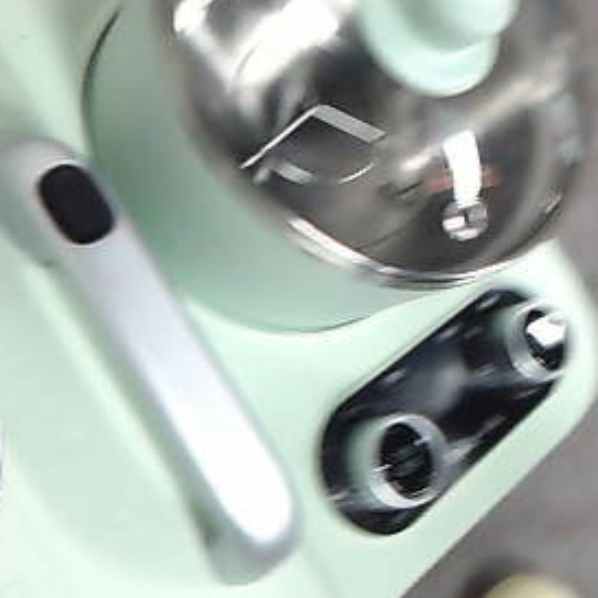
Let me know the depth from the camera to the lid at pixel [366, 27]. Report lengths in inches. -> Around 11.4 inches.
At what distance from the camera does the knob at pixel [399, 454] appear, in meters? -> 0.352 meters.
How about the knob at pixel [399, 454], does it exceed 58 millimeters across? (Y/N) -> N
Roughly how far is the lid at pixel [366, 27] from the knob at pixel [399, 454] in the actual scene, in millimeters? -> It comes to 154 millimeters.
